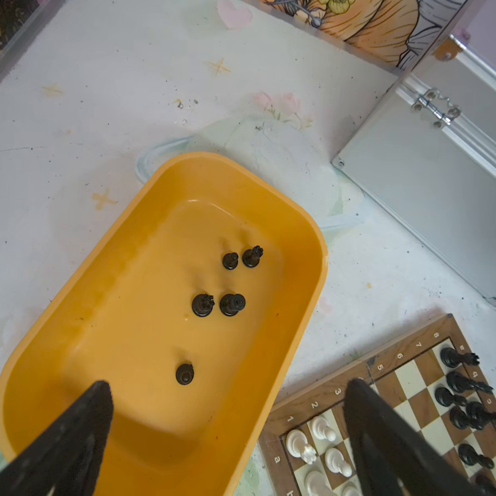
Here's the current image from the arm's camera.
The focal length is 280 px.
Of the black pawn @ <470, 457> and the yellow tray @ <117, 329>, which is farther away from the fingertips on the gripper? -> the black pawn
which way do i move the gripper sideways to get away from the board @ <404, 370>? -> left
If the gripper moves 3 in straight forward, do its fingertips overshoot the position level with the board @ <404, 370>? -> nope
